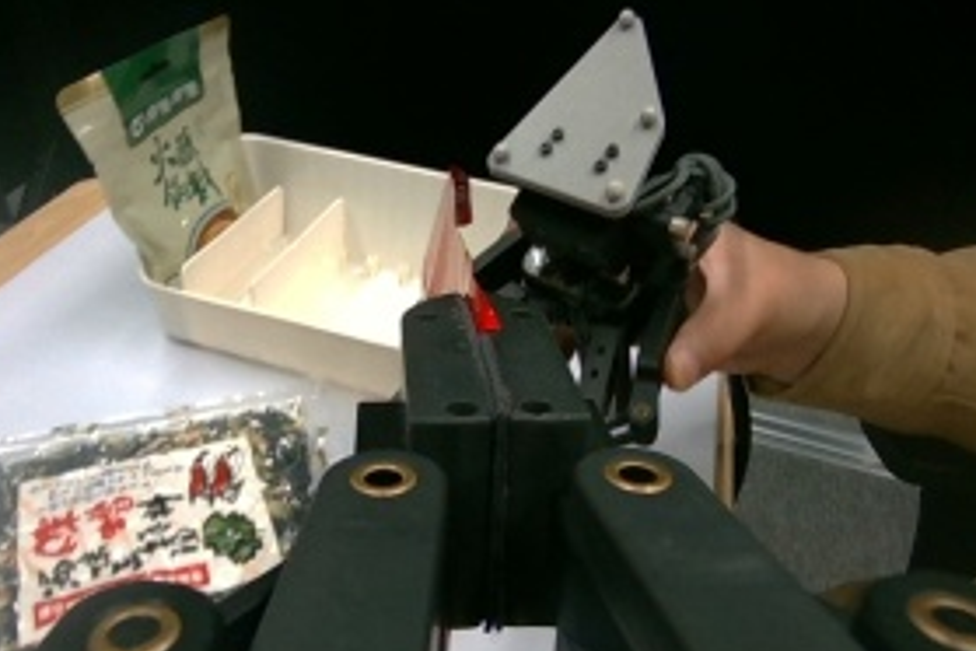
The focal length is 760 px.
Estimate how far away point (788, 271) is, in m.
0.33
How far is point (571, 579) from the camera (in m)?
0.09
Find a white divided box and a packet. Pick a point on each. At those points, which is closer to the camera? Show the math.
White divided box: at (302, 281), depth: about 53.3 cm
Packet: at (148, 113), depth: about 45.0 cm
Compare the depths: 45.0 < 53.3
Closer to the camera: packet
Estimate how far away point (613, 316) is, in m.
0.28
